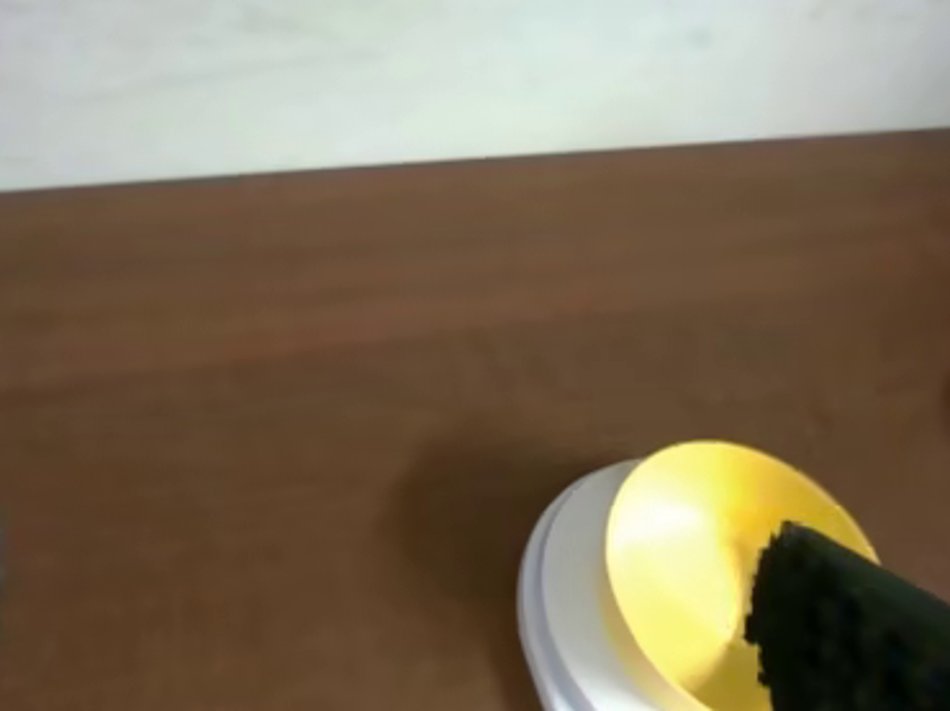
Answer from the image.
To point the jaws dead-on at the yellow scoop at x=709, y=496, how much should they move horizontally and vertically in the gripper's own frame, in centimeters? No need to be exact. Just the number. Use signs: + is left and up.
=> -15, -19
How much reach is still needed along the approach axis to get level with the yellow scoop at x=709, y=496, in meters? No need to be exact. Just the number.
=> 0.23
